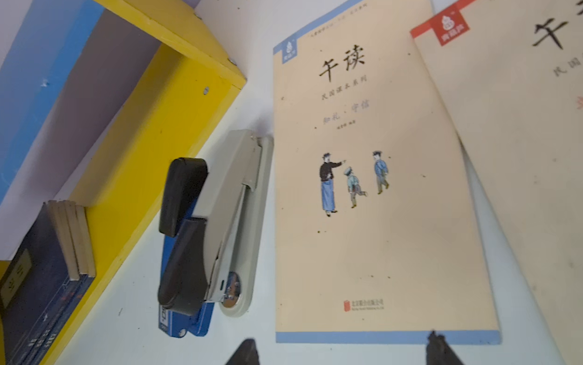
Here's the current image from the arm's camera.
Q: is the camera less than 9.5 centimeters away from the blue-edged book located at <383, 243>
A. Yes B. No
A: B. No
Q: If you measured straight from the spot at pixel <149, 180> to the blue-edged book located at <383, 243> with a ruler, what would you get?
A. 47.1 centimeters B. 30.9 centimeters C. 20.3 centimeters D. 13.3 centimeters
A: B. 30.9 centimeters
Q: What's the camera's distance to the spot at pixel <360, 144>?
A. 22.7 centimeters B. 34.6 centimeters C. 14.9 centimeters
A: A. 22.7 centimeters
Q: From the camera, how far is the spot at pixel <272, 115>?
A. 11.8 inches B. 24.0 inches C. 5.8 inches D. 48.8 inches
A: A. 11.8 inches
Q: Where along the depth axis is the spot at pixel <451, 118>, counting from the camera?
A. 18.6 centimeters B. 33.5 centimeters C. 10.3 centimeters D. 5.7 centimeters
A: A. 18.6 centimeters
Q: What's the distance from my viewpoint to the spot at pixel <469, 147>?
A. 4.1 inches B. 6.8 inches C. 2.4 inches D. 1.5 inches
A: B. 6.8 inches
